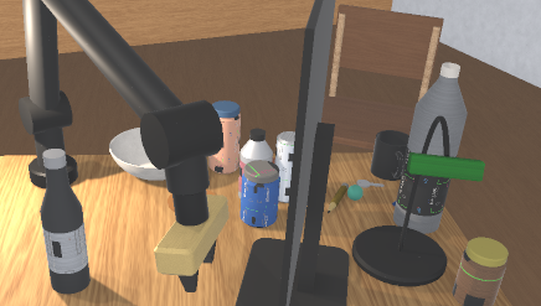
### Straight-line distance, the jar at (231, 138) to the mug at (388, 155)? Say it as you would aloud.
Thirteen inches

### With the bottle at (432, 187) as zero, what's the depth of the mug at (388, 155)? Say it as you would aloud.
Eight inches

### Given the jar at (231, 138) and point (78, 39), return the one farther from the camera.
The jar at (231, 138)

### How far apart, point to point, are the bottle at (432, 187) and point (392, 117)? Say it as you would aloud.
Sixty-one inches

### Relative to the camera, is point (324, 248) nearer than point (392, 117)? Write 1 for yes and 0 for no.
1

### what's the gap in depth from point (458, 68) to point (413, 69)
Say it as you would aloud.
Sixty-three inches

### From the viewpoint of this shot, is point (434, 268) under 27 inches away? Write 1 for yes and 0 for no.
0

